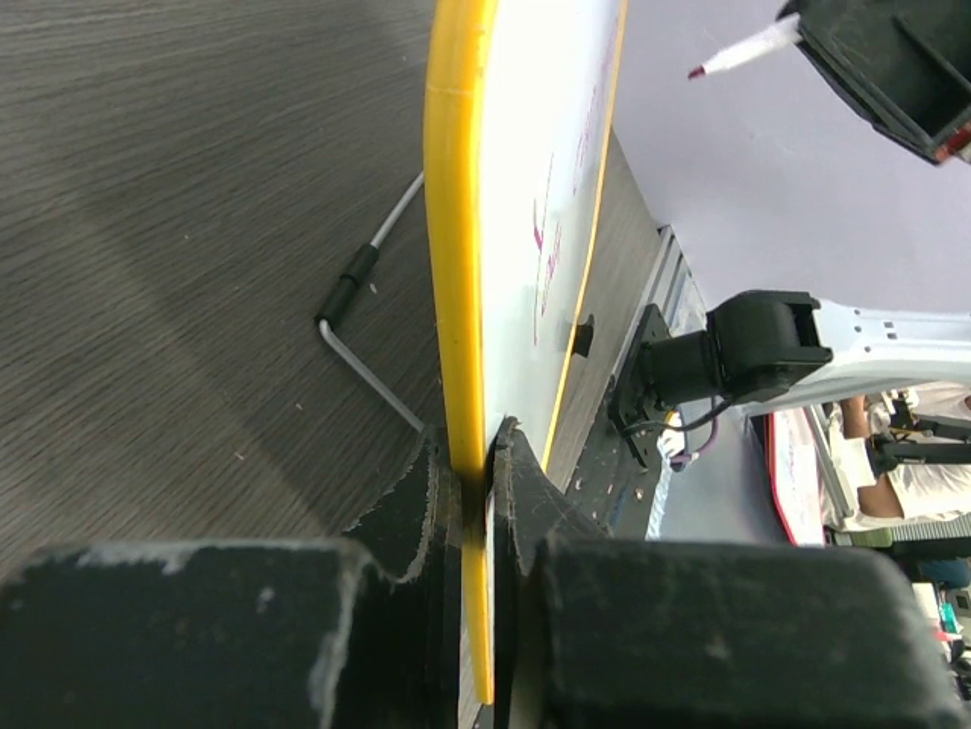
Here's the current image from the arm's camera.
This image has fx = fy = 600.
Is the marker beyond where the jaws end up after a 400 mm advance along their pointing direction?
no
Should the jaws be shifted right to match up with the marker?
yes
